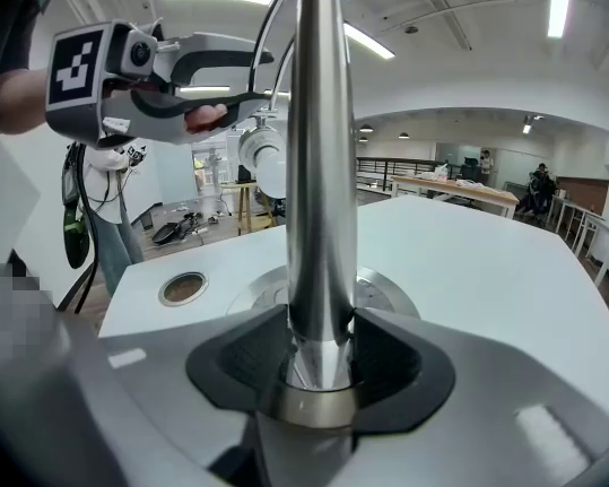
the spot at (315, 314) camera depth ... 3.6in
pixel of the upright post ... (320, 166)
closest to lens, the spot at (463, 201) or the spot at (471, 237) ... The spot at (471, 237)
